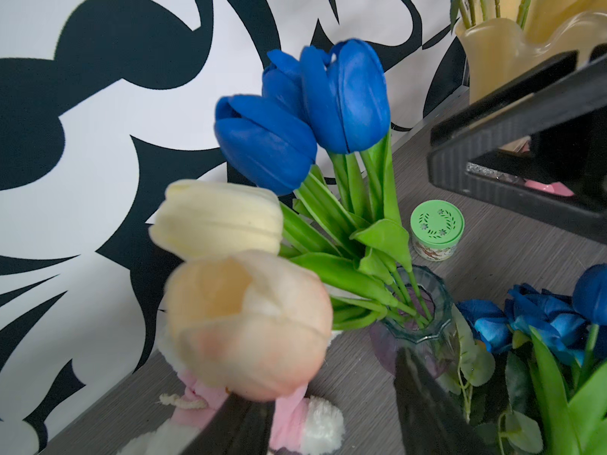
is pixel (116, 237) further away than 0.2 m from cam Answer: yes
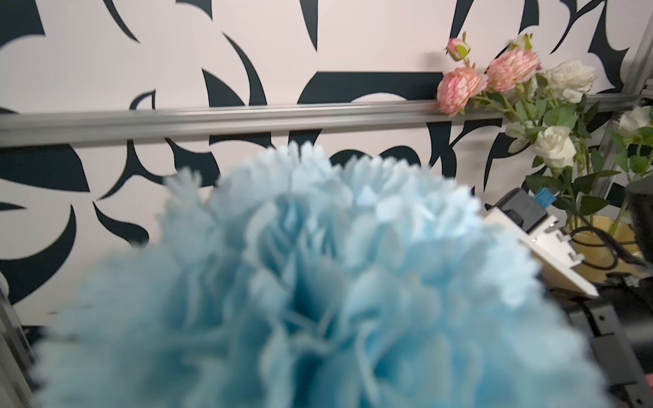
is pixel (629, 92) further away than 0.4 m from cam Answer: yes
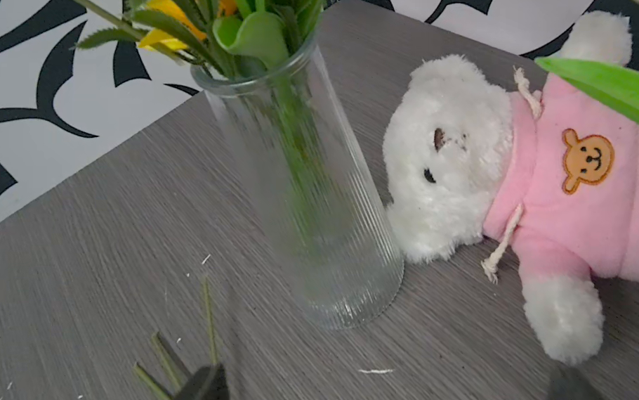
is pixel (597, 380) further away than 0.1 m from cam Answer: yes
